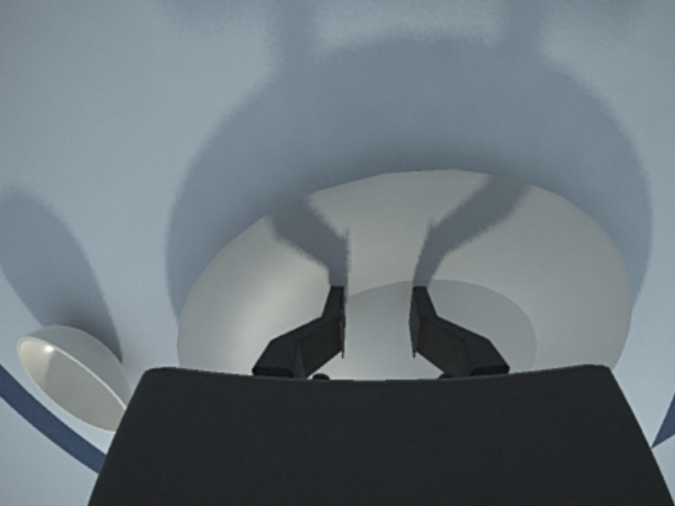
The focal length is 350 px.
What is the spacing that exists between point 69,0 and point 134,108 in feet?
0.189

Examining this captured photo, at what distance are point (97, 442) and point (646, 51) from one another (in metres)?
0.483

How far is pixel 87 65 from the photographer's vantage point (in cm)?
9.7

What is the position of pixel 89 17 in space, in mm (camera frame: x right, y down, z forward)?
(-94, -85, 87)

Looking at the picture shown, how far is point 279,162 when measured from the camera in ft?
0.382

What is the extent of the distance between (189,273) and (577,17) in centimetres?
18.0

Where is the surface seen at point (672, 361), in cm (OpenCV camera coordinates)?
(25.6, 8.6, 17.3)

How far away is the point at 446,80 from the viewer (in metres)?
0.099

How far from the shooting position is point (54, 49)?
9.2cm

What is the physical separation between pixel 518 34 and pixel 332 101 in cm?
6.5

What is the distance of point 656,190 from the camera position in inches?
4.29

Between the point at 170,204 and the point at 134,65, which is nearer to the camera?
the point at 134,65

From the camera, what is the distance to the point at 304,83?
102 mm

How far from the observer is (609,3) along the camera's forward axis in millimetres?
74

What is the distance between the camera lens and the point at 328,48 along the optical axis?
96mm

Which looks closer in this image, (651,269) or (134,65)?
(134,65)
